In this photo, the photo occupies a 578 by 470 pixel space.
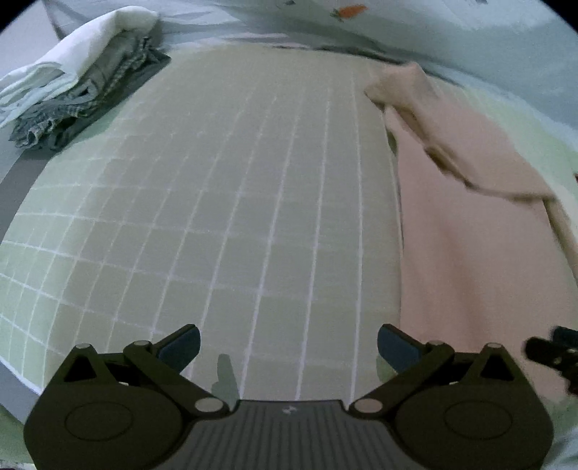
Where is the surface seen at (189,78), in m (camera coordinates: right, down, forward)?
(-0.173, -0.316, 0.369)

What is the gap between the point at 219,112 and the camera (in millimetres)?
311

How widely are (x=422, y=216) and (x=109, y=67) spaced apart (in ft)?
1.654

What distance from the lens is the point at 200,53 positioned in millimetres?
432

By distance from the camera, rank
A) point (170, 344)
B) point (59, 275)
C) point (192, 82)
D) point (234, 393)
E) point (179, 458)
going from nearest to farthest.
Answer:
point (179, 458), point (170, 344), point (234, 393), point (59, 275), point (192, 82)

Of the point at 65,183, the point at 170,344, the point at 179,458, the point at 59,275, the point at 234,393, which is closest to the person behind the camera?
the point at 179,458

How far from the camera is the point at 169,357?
3.97 inches

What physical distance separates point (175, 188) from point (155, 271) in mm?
91

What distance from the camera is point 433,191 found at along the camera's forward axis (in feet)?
0.814

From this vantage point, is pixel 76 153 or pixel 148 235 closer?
pixel 148 235

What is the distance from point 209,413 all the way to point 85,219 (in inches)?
11.03

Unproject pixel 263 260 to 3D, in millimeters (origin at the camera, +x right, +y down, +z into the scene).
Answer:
(-20, 0, 213)

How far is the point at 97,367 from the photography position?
0.220 feet

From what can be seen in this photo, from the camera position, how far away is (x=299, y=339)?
0.606 feet

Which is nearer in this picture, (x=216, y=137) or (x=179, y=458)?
(x=179, y=458)

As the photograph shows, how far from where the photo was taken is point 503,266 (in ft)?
0.696

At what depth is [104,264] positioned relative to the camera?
208 mm

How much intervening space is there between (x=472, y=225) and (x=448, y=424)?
0.832ft

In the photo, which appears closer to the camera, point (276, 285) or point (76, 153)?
point (276, 285)

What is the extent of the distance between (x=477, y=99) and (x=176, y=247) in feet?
2.100

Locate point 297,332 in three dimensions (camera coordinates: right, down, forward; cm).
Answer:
(0.7, 5.2, 18.7)

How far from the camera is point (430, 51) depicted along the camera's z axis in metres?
0.379

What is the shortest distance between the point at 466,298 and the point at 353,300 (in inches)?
4.21
